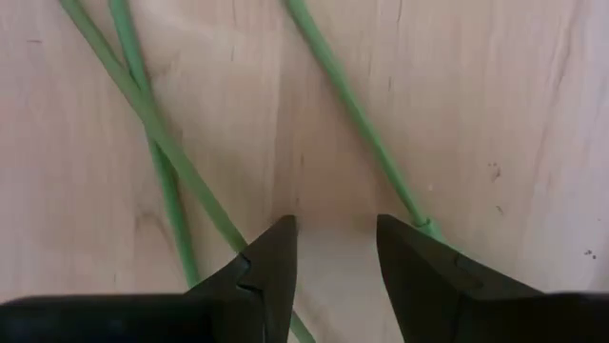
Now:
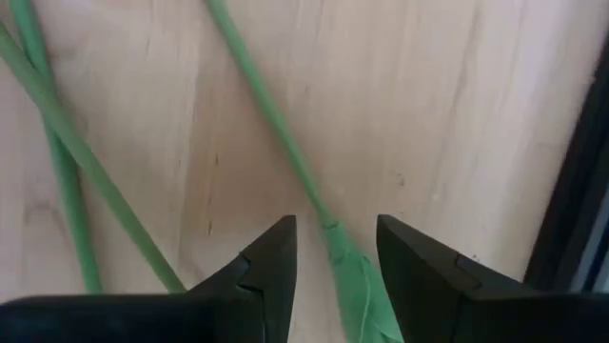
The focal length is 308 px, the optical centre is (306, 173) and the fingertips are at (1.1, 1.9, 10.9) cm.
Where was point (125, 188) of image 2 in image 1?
[217, 190]
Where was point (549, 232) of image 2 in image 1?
out of view
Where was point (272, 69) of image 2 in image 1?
[354, 67]
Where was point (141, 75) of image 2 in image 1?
[228, 83]
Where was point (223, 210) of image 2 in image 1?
[311, 210]
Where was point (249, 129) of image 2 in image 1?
[333, 128]
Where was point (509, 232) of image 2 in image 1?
out of view
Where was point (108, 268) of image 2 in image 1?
[206, 266]
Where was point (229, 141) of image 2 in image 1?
[314, 141]
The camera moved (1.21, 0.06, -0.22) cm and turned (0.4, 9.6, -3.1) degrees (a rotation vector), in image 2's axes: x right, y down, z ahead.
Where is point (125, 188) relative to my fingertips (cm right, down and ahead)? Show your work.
Match in image 1: (217, 190)
Lens distortion: small
With the camera's turn undone = (217, 190) rotated by (-0.4, -9.6, 3.1) degrees = (157, 187)
Parallax in x = 157 - 125 = 32 px
Pixels from centre = 157 - 306 = -149 px
Depth = (focal length * move right - pixels from centre * move ahead) / parallax = (308 * 1.21 - (-149) * (-0.22)) / 32 = (372.68 - 32.78) / 32 = 339.9 / 32 = 10.6 cm
Right of the camera = (x - centre x) * depth / focal length = (125 - 306) * 10.6 / 308 = -6.2 cm
Down from the camera = (y - centre y) * depth / focal length = (188 - 173) * 10.6 / 308 = 0.5 cm
Offset = (right, down, depth) - fingertips = (-6.2, 0.5, 10.6) - (1.1, 1.9, 10.9) = (-7.3, -1.4, -0.3) cm
Would closing now pinch that exact spot? no
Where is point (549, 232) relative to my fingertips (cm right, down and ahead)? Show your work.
Match in image 1: out of view, so can't triangulate
Depth ~ 14.2 cm
Right of the camera ~ 11.4 cm
Down from the camera ~ 2.8 cm
Offset = (right, down, depth) - fingertips = (11.4, 2.8, 14.2) - (1.1, 1.9, 10.9) = (10.3, 0.9, 3.3) cm
Would closing now pinch that exact spot? no
